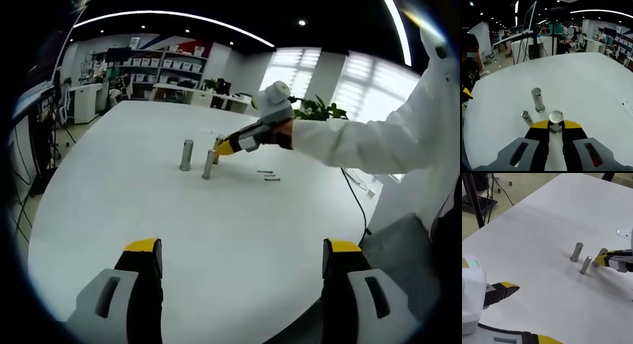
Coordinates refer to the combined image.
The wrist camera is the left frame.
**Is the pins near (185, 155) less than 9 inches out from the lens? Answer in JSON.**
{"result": false}

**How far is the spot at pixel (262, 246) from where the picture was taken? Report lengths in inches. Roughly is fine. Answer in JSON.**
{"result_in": 8}

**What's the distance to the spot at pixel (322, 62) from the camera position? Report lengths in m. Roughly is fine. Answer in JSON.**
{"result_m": 2.11}

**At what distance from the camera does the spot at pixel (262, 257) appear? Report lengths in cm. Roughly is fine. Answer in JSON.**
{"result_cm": 19}

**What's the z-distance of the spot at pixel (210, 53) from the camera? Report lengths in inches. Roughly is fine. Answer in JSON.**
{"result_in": 152}

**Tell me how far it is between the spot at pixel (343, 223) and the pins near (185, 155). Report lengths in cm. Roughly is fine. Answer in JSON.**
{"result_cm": 42}

